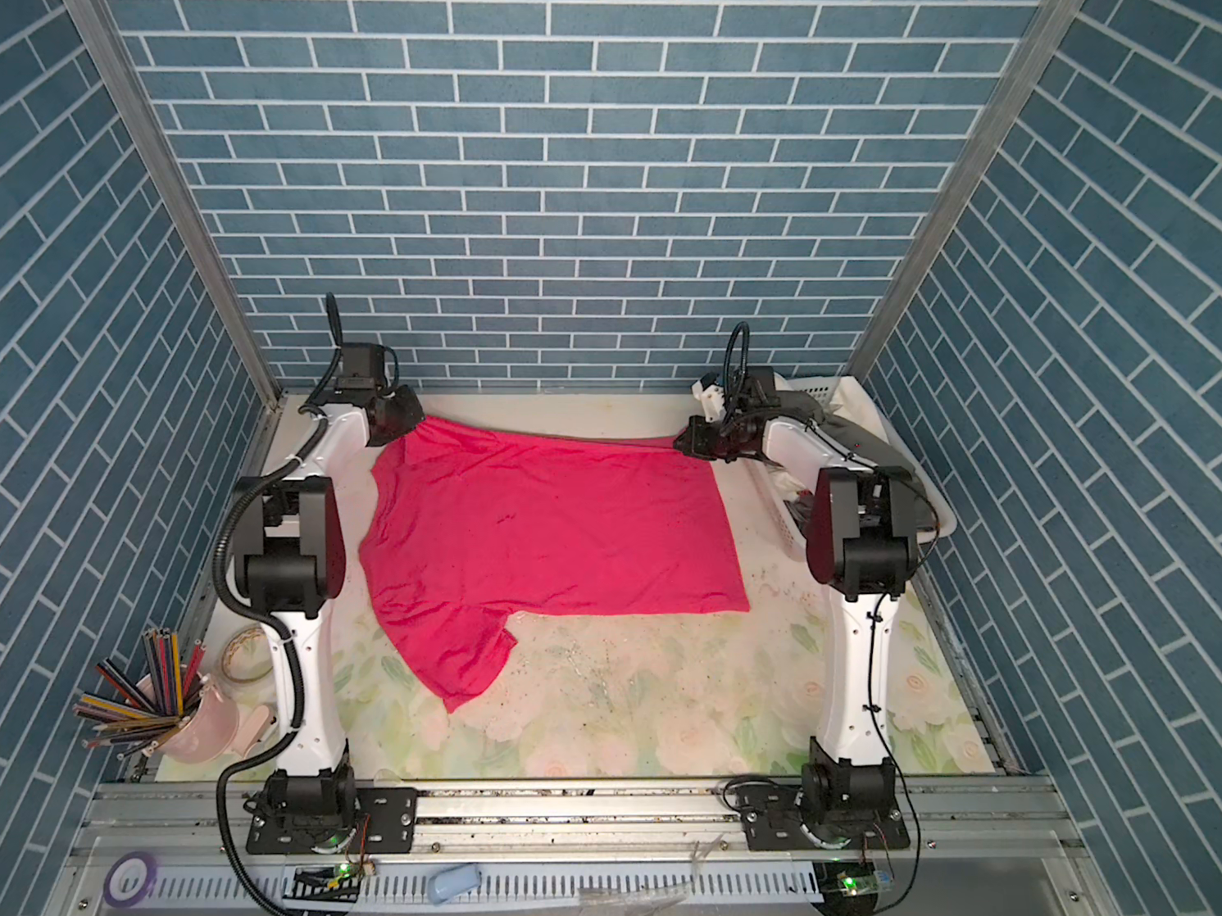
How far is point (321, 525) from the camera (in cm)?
58.5
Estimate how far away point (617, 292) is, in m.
1.08
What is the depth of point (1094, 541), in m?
0.72
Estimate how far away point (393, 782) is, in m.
0.79
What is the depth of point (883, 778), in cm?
66.3
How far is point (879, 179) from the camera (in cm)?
93.2
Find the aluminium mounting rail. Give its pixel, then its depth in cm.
(956, 820), 77.2 cm
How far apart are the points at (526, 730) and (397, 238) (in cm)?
79.0
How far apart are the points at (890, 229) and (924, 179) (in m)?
0.09
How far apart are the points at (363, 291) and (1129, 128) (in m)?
1.06
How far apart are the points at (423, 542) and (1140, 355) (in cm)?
96.2
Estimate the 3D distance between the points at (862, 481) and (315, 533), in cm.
58.0
